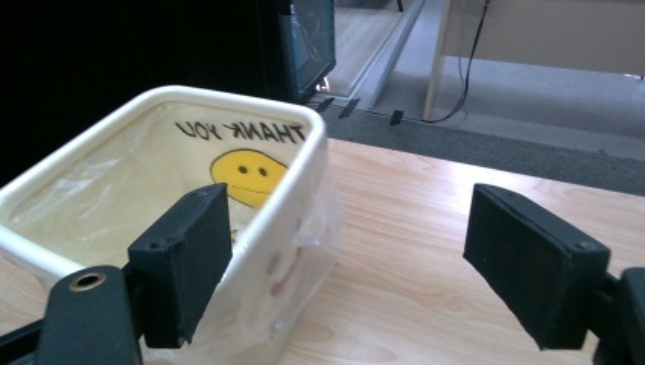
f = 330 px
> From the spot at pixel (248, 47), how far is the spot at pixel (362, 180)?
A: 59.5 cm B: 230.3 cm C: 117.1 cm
C
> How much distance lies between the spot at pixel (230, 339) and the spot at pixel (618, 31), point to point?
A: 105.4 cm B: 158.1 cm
B
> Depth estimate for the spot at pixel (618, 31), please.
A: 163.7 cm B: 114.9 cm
B
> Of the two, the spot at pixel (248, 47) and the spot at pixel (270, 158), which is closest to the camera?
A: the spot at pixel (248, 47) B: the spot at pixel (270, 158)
B
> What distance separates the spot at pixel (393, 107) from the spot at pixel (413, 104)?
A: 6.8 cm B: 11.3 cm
B
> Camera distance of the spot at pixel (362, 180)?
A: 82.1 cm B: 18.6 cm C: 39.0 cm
C
